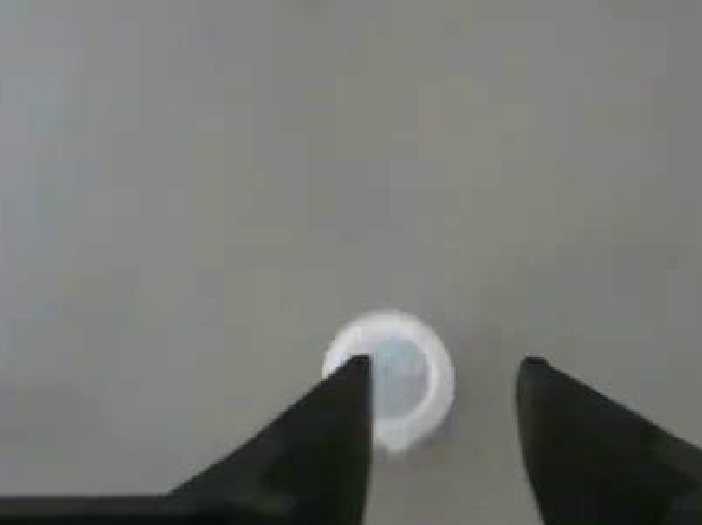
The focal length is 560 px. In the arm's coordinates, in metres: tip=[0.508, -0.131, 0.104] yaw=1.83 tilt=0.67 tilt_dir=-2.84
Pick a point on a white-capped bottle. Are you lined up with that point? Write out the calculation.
White-capped bottle: pixel (390, 378)
Where the gripper would land if lowered straight down: (441, 397)
Error right in the picture ≈ -0.012 m
Error up in the picture ≈ 0.005 m
Picture right, in the arm's axes = (cos(yaw), sin(yaw)) = (cos(1.83), sin(1.83)) = (-0.256, 0.967)
Picture up, in the arm's axes = (-sin(yaw), cos(yaw)) = (-0.967, -0.256)
Move = error right × picture right + error up × picture up = -0.012 × (-0.256, 0.967) + 0.005 × (-0.967, -0.256) = (-0.002, -0.013) m
Goal = tip + move = (0.508, -0.131) + (-0.002, -0.013) = (0.506, -0.144) m
Distance to move = √((-0.002)² + (-0.013)²) = 0.013 m
Lined up (within 0.02 m)? 0.013 < 0.02, so yes
